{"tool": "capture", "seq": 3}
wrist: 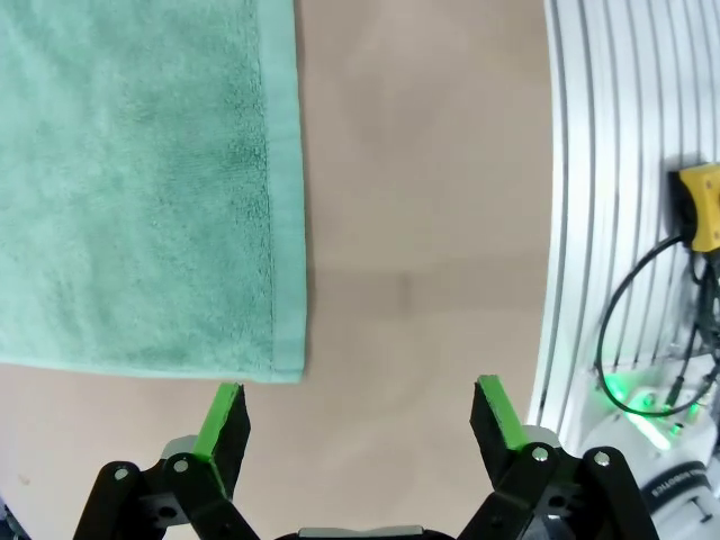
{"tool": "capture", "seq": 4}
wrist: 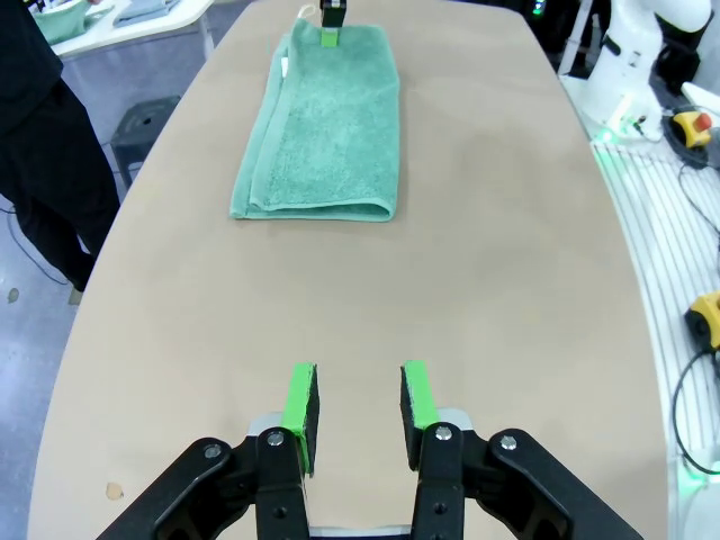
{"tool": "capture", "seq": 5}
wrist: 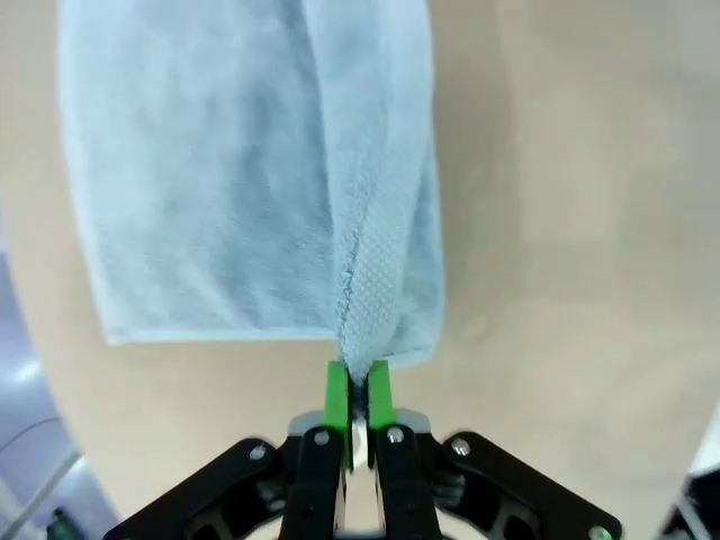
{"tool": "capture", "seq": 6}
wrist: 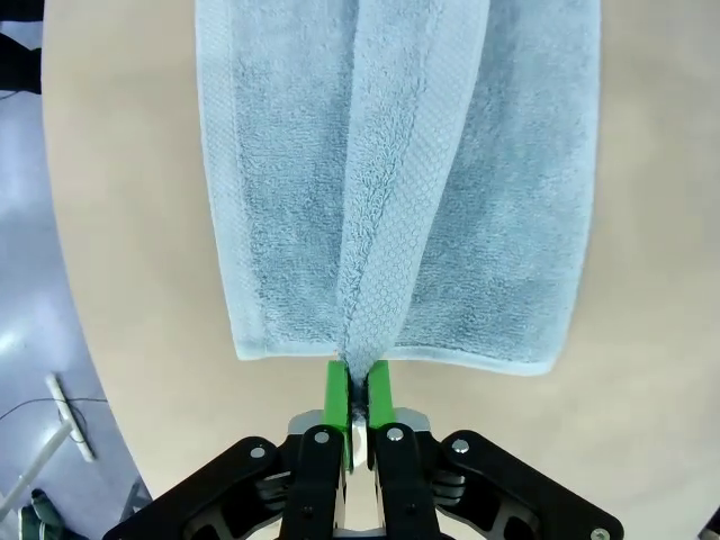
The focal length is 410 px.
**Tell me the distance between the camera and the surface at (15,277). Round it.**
Estimated at 1.23 m.

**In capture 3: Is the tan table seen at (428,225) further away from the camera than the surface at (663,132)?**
no

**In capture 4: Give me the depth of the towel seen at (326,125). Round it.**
Somewhere near 0.49 m.

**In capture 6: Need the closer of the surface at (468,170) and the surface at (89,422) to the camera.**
The closer one is the surface at (468,170).

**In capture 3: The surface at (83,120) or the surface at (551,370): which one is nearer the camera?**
The surface at (83,120), by the look of it.

